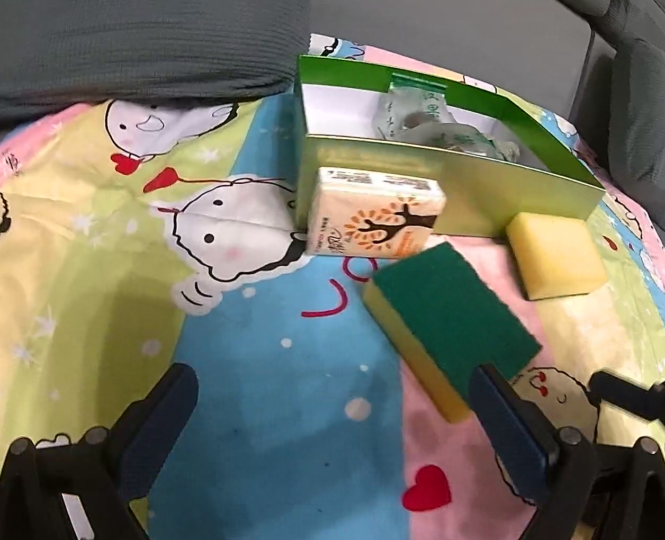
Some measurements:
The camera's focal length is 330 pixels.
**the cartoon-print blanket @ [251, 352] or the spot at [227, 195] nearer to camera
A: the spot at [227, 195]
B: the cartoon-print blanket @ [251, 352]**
B

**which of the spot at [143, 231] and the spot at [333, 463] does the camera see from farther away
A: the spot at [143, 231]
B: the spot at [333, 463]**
A

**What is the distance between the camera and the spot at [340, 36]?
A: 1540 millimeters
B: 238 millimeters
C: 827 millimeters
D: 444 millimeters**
D

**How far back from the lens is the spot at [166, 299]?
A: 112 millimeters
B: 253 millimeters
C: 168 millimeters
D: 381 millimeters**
C

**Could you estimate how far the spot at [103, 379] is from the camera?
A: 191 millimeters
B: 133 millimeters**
B

